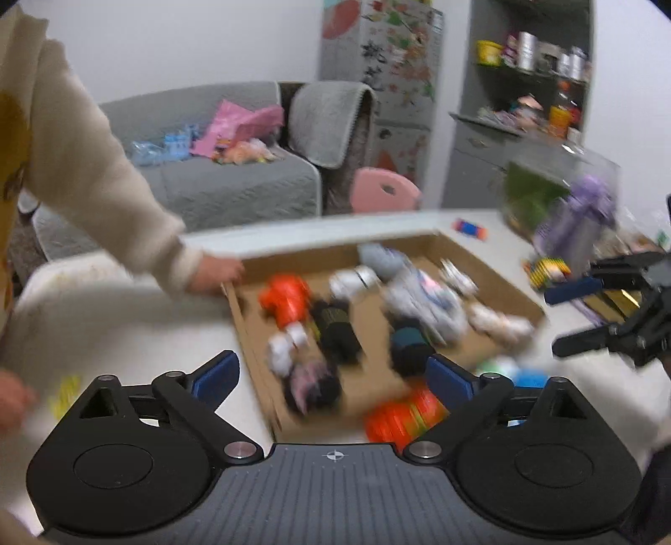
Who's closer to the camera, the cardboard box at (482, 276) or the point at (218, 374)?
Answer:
point at (218, 374)
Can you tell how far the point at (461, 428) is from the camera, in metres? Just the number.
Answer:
0.067
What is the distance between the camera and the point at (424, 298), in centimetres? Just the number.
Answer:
31.3
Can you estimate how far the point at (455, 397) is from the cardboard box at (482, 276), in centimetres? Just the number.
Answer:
32.4
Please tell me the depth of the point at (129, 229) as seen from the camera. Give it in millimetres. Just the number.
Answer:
252
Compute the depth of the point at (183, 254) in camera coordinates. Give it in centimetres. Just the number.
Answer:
29.0
